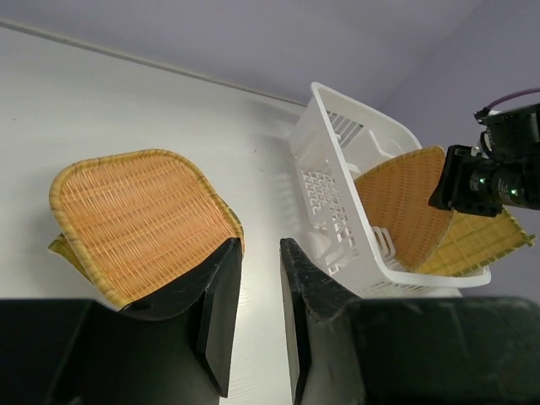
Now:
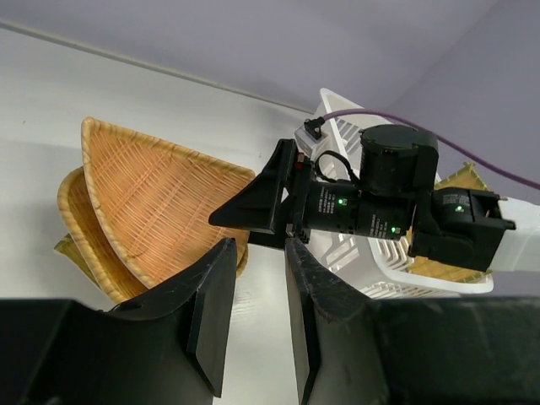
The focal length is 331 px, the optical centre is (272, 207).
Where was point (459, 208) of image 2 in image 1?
moved
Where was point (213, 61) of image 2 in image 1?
[206, 55]
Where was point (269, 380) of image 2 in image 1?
[266, 375]
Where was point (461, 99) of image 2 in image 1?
[456, 91]
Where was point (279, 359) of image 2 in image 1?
[276, 353]
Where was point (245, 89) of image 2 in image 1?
[239, 83]
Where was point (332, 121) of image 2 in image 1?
[324, 115]
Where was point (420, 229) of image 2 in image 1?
moved
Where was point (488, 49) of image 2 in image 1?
[483, 41]
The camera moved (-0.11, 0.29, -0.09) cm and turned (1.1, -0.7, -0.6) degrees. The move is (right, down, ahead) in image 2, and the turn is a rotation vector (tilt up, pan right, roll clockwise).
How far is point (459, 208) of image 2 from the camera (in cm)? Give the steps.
In image 1: it moved, so can't triangulate
Depth: about 31.2 cm
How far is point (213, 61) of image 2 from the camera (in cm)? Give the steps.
In image 1: (206, 55)
Lens distortion: small
Without the rotation = (206, 55) rotated by (-1.1, 0.7, 0.6) degrees = (212, 62)
Disparity in x = 212 - 213 = -1 px, too small to triangulate
Depth: about 71.8 cm
